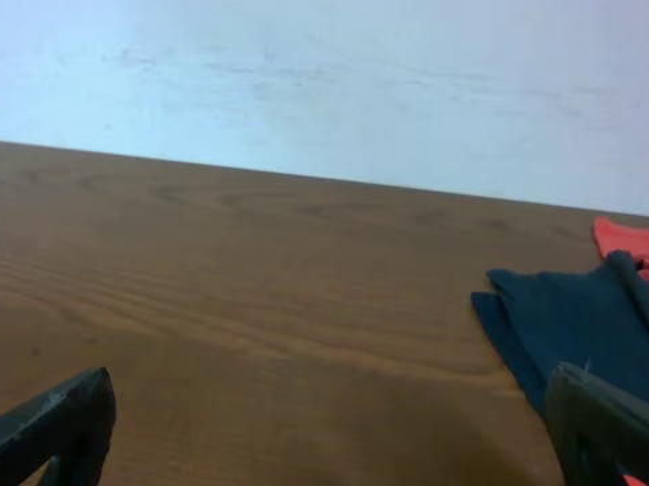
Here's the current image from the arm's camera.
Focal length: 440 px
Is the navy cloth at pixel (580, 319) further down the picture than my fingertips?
No
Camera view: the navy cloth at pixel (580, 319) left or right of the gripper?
Right
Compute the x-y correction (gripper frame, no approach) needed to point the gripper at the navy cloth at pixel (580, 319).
Right: 203 millimeters, then down: 131 millimeters
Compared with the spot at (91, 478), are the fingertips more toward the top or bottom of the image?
Top
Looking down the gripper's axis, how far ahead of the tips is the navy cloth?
Approximately 222 millimeters
